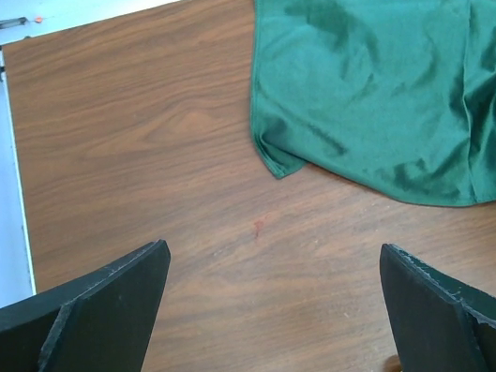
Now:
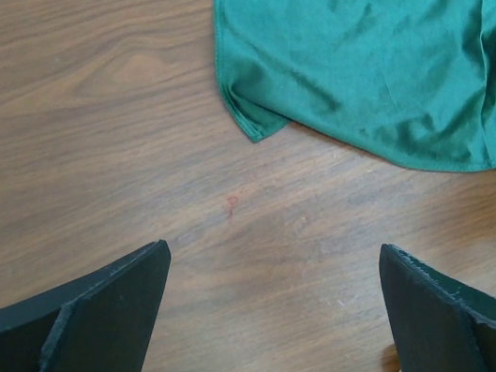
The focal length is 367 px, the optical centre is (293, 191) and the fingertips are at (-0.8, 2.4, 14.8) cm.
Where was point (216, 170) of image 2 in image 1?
[246, 200]
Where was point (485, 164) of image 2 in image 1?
[471, 200]
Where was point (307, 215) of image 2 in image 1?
[319, 239]
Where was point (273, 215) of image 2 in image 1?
[291, 237]
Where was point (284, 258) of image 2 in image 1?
[299, 273]
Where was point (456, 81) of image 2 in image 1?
[444, 133]
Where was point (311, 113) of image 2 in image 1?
[324, 156]
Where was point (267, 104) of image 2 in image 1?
[289, 149]
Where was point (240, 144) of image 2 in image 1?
[267, 180]
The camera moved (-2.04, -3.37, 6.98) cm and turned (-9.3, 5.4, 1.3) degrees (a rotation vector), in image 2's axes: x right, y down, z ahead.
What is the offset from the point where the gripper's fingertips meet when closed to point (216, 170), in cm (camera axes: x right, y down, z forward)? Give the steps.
Same point in image 1: (246, 200)
Lens distortion: small
Without the rotation = (246, 200) rotated by (9.3, -5.4, -1.3) degrees = (209, 141)
Parallax in y = 141 - 170 = -29 px
Pixels from centre = 141 - 191 = -50 px
Depth = (focal length × move down - pixels from centre × move ahead) / parallax = (367 × (-3.37) - (-50) × 6.98) / (-29) = (-1236.79 - (-349)) / (-29) = -887.79 / (-29) = 30.6 cm
Right of the camera = (x - centre x) × depth / focal length = (216 - 293) × 30.6 / 367 = -6.4 cm
Down from the camera = (y - centre y) × depth / focal length = (170 - 191) × 30.6 / 367 = -1.8 cm
Offset = (right, down, depth) - fingertips = (-6.4, -1.8, 30.6) - (-0.8, 2.4, 14.8) = (-5.6, -4.2, 15.8) cm
Between the fingers? no
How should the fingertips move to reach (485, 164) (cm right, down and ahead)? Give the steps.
Same point in image 1: (471, 200)
Lens distortion: small
Without the rotation = (471, 200) rotated by (9.3, -5.4, -1.3) degrees = (431, 137)
Parallax in x = 431 - 485 = -54 px
Pixels from centre = 431 - 293 = 138 px
Depth = (focal length × move right - pixels from centre × move ahead) / parallax = (367 × (-2.04) - 138 × 6.98) / (-54) = (-748.68 - 963.24) / (-54) = -1711.92 / (-54) = 31.7 cm
Right of the camera ≈ 16.8 cm
Down from the camera ≈ -2.4 cm
Offset = (right, down, depth) - fingertips = (16.8, -2.4, 31.7) - (-0.8, 2.4, 14.8) = (17.6, -4.8, 16.9) cm
Between the fingers? no
